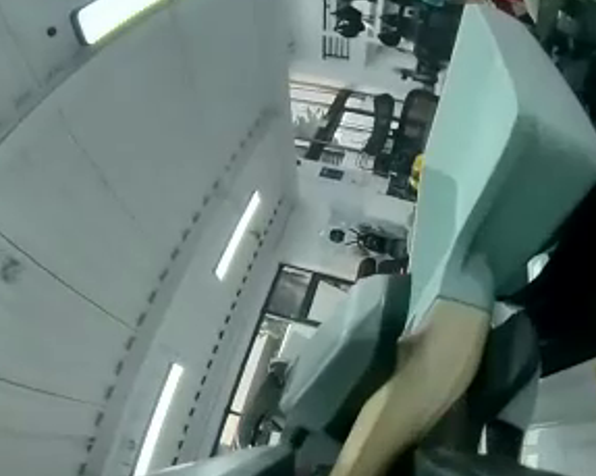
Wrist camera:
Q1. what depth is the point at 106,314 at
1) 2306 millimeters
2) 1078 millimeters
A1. 1)

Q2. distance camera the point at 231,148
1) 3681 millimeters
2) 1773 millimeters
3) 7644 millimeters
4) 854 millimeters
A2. 1)

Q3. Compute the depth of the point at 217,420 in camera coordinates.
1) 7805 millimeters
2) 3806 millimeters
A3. 2)

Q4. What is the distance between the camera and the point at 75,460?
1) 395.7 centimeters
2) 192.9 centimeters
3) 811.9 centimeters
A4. 2)

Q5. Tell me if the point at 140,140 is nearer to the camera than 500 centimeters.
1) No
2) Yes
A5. 2)

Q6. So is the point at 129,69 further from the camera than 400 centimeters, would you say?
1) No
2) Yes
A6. 1)

